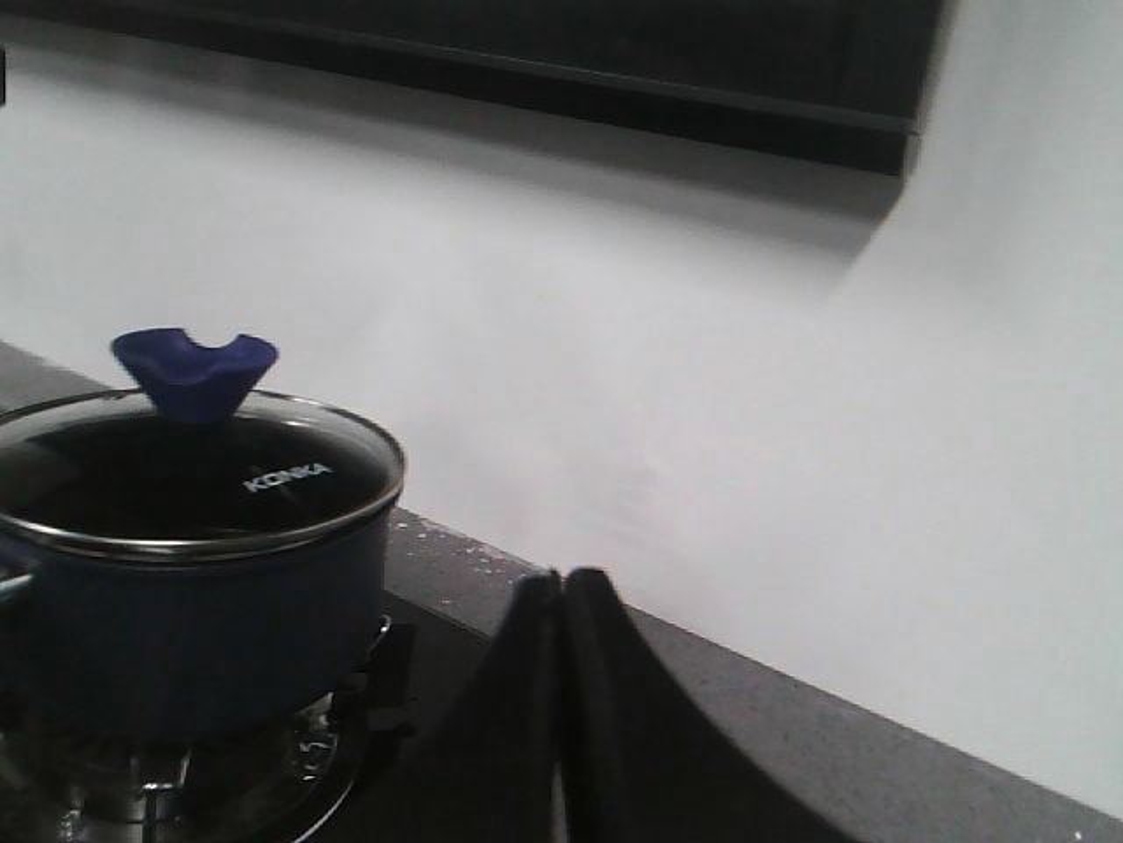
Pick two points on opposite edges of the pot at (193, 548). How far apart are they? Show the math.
Physical size ~ 15.0 cm
Opposite edges: (201, 346), (201, 736)
Size in pixels = 736 - 346 = 390 px
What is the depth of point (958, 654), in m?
0.496
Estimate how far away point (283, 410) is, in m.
0.390
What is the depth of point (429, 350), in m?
0.616
